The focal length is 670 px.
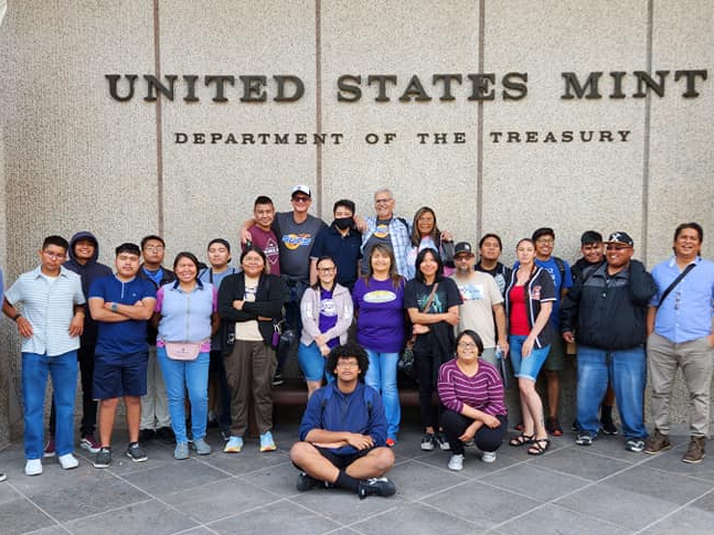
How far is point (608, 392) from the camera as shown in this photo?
19.9 feet

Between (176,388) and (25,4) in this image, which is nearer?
(176,388)

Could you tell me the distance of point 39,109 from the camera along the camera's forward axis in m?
6.94

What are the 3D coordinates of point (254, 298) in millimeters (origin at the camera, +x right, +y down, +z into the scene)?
(-853, 260, 5635)

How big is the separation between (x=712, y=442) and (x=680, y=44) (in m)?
3.86

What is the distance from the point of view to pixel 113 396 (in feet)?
17.8

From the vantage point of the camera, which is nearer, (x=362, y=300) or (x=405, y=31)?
(x=362, y=300)

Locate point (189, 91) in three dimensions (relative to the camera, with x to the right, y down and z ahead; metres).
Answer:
(-1.70, -1.79, 6.90)

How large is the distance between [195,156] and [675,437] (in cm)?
542

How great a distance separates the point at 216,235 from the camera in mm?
6961

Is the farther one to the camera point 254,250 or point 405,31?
point 405,31

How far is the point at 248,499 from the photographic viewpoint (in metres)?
4.59

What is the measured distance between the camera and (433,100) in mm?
6808

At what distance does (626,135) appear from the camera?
21.7 ft

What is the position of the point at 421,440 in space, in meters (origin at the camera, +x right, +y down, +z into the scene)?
(0.58, 1.55, 5.96)

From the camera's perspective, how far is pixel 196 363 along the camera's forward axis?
18.3 feet

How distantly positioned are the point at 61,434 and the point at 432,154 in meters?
4.22

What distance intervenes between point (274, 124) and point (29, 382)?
332 centimetres

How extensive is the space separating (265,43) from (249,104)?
63 centimetres

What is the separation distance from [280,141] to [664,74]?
3.90m

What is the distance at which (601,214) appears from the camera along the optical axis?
664 cm
